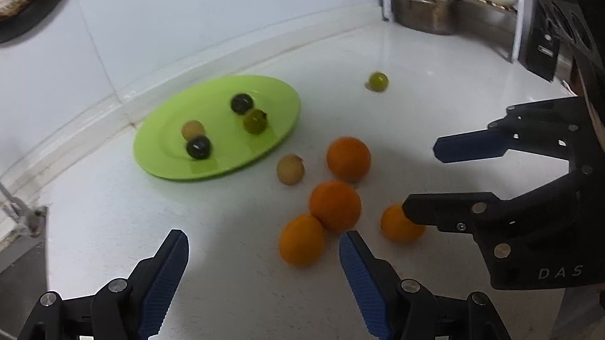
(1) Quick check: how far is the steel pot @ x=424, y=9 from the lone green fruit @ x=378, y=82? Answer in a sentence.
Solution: The segment joining the steel pot @ x=424, y=9 and the lone green fruit @ x=378, y=82 has a length of 408 mm.
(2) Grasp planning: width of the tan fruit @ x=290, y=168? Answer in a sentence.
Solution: The span of the tan fruit @ x=290, y=168 from edge to edge is 25 mm.
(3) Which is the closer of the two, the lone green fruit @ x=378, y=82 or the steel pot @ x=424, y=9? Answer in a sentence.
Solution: The nearer to the camera, of the lone green fruit @ x=378, y=82 and the steel pot @ x=424, y=9, is the lone green fruit.
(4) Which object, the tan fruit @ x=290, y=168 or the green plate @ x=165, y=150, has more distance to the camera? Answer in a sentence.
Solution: Checking the tan fruit @ x=290, y=168 against the green plate @ x=165, y=150, the farther from the camera turns out to be the green plate.
